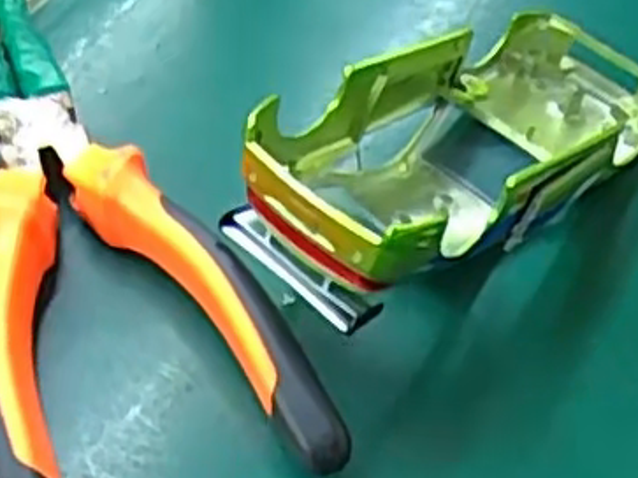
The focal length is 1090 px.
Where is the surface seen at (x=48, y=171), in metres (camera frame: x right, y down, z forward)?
(-0.071, -0.018, 0.282)

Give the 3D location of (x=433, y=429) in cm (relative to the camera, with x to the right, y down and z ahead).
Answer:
(2.7, 4.5, 25.9)

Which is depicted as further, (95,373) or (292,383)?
(95,373)

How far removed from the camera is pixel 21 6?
0.332 metres

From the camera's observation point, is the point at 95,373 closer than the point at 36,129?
Yes

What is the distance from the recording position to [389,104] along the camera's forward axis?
11.58 inches

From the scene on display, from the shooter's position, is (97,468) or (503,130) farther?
(503,130)

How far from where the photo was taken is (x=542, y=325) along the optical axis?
28.3cm

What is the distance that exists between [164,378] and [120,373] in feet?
0.036

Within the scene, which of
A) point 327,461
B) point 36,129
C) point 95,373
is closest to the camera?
point 327,461

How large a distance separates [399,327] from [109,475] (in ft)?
0.262

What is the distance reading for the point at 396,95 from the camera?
294mm

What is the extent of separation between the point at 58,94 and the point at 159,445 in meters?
0.107

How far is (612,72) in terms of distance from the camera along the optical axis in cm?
32.5

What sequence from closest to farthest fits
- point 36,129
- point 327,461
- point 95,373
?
point 327,461, point 95,373, point 36,129

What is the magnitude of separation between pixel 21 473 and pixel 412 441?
90mm

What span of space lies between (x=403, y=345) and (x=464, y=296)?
0.075 ft

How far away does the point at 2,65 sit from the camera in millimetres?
301

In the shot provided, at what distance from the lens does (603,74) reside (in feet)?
1.075

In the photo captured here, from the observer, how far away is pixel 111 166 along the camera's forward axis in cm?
27.2

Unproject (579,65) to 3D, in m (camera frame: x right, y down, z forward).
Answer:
(0.077, -0.052, 0.331)

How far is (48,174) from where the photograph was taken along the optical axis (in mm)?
282

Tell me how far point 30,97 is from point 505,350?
0.473 feet
